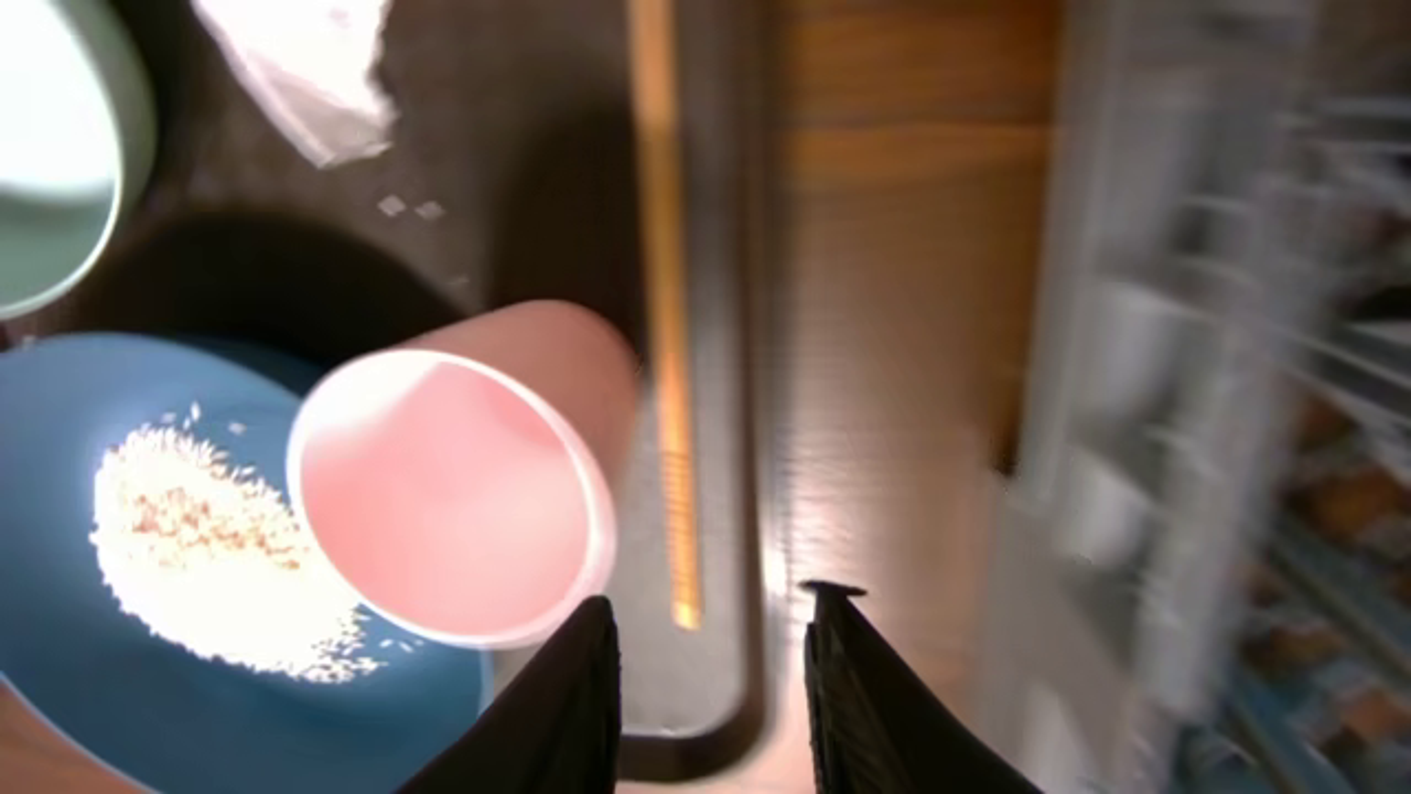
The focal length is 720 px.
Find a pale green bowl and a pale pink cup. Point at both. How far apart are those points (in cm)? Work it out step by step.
Pale green bowl: pixel (67, 175), depth: about 23.2 cm
Pale pink cup: pixel (464, 431), depth: about 22.2 cm
Gap across the image: about 15.7 cm
Depth gap = 23.2 - 22.2 = 1.0 cm
Total distance = sqrt(gap across the image^2 + depth gap^2) = sqrt(15.7^2 + 1.0^2) = 15.7 cm
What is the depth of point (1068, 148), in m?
0.20
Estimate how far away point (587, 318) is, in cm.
22.6
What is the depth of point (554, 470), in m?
0.24
